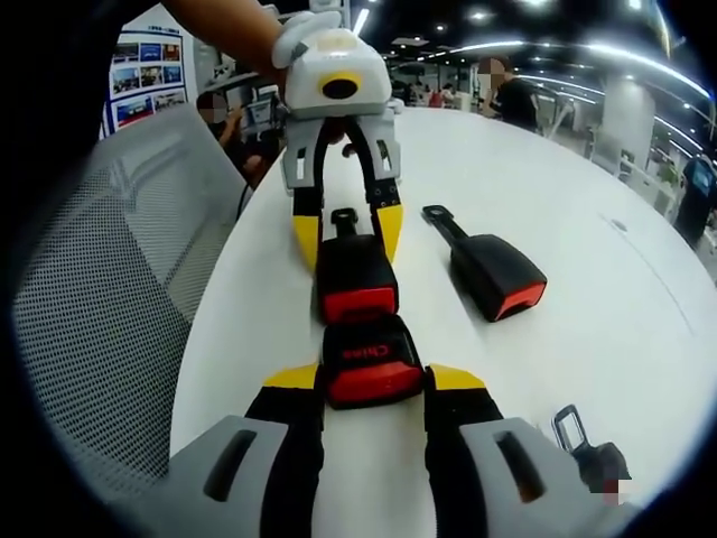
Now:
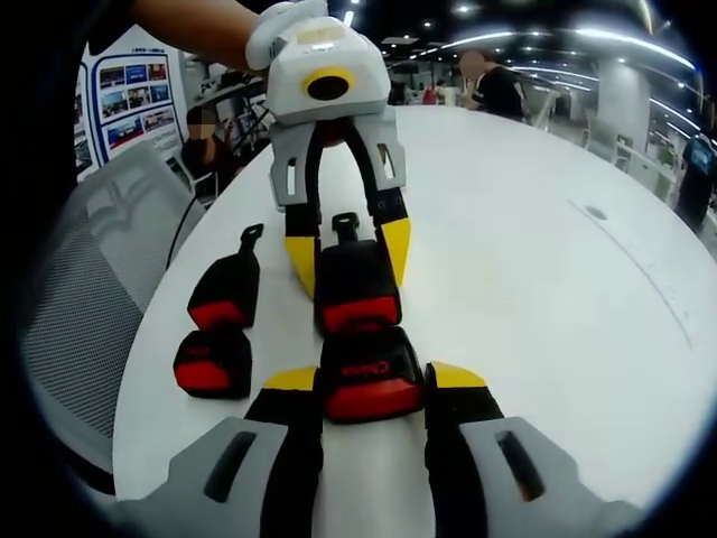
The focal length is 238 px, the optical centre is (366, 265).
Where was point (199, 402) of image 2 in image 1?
[361, 412]
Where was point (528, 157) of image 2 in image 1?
[555, 172]
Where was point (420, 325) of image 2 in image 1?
[542, 306]
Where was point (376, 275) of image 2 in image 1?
moved
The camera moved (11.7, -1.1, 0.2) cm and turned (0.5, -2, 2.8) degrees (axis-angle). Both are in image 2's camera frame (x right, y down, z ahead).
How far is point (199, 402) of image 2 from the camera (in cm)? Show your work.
Match in image 1: (361, 412)
Lens distortion: too large to triangulate
Estimated depth ≈ 11.0 cm
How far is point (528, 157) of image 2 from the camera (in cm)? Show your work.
Match in image 1: (555, 172)
Lens distortion: too large to triangulate
Estimated depth ≈ 41.7 cm
